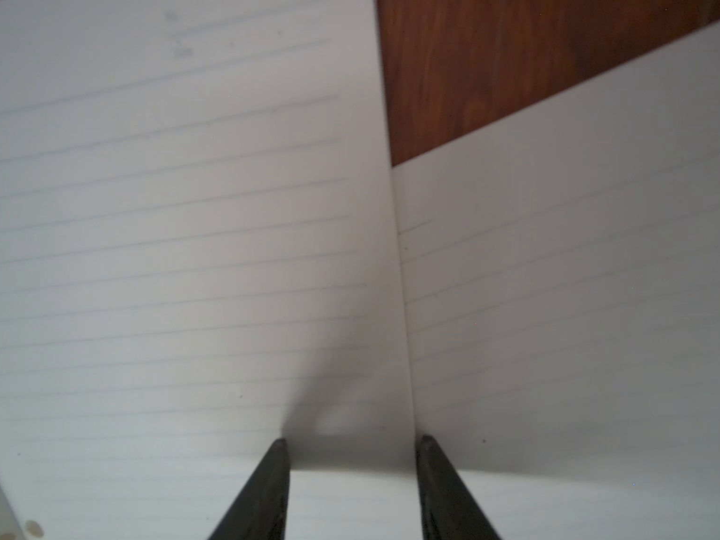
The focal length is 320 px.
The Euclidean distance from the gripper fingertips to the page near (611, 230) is 0.087 m.
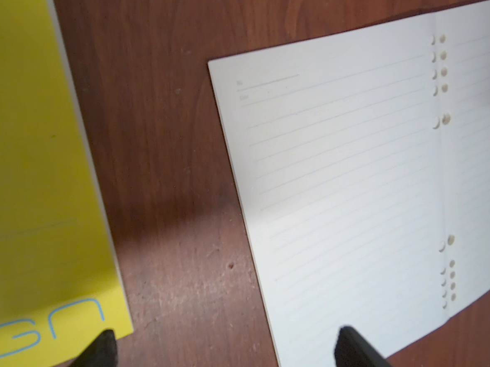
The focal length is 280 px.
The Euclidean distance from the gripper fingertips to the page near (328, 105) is 0.117 m.
